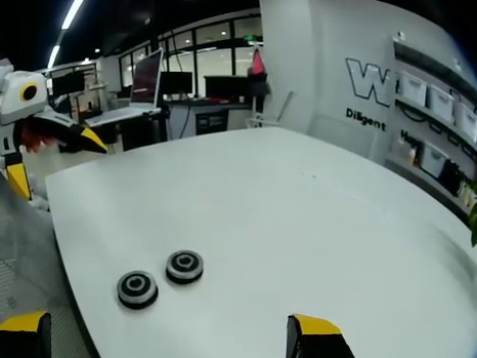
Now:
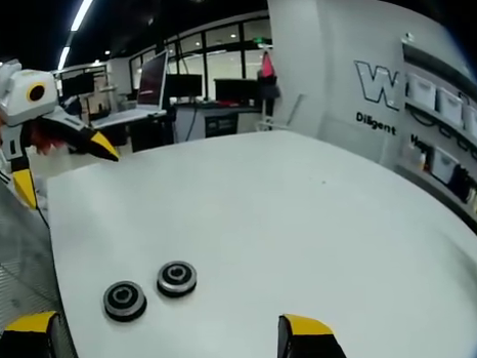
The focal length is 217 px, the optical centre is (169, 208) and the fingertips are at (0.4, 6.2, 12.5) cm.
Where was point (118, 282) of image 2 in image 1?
[130, 271]
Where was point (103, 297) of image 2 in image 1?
[117, 286]
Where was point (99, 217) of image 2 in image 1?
[100, 212]
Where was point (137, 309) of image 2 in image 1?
[150, 296]
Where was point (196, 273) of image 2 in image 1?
[202, 261]
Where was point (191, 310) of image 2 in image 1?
[200, 297]
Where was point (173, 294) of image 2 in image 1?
[182, 281]
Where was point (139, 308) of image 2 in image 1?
[152, 295]
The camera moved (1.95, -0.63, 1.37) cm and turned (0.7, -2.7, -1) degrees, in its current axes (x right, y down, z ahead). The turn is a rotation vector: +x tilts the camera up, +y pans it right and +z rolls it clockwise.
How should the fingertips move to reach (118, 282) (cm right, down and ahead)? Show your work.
Same point in image 1: (130, 271)
Lens distortion: too large to triangulate
Depth ≈ 21.5 cm
Right of the camera ≈ -5.4 cm
Down from the camera ≈ 7.8 cm
Offset = (right, down, depth) − fingertips = (-5.4, 7.8, 21.5) − (0.4, 6.2, 12.5) = (-5.8, 1.6, 9.0) cm
If I closed now, would that point be between the fingertips? no
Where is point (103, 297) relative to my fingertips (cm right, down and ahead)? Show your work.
Same point in image 1: (117, 286)
Lens distortion: too large to triangulate
Depth ≈ 19.9 cm
Right of the camera ≈ -6.6 cm
Down from the camera ≈ 9.0 cm
Offset = (right, down, depth) − fingertips = (-6.6, 9.0, 19.9) − (0.4, 6.2, 12.5) = (-7.0, 2.8, 7.4) cm
If I closed now, would that point be between the fingertips? no
